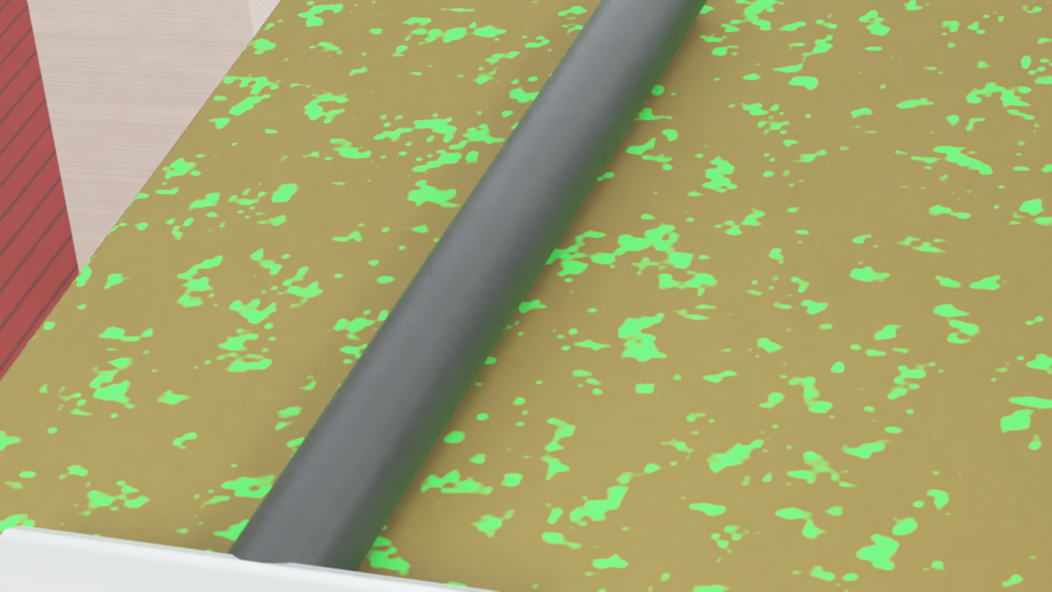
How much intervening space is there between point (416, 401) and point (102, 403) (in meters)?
0.090

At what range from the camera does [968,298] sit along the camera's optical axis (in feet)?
2.317

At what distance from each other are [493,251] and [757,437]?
0.080m

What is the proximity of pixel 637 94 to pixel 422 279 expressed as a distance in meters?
0.115

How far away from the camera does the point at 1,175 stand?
2658 mm

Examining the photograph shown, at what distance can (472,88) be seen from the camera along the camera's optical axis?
32.28 inches

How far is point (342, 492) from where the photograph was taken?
2.032ft

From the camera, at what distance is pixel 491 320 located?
2.248ft

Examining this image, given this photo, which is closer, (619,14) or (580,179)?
(580,179)

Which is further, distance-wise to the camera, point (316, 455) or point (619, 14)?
point (619, 14)

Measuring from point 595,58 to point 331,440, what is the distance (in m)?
0.179

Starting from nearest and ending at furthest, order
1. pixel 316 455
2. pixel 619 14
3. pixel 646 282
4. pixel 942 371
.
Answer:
pixel 316 455 < pixel 942 371 < pixel 646 282 < pixel 619 14

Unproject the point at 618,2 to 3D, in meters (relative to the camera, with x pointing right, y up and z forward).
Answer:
(0.025, 0.079, 0.800)

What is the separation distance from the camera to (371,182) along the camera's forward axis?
0.779m

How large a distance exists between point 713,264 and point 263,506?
0.159m

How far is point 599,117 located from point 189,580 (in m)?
0.210

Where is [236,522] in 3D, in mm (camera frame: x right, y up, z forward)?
(-64, -50, 654)

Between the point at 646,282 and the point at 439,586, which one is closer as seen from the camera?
the point at 439,586

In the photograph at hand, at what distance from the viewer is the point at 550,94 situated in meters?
0.759

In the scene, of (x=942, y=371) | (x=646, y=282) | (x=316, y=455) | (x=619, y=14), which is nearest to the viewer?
(x=316, y=455)

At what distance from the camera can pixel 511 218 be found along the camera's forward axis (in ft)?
2.327

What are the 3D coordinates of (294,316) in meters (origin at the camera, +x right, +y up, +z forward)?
(-0.056, -0.005, 0.725)

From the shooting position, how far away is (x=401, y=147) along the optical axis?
79.4 cm
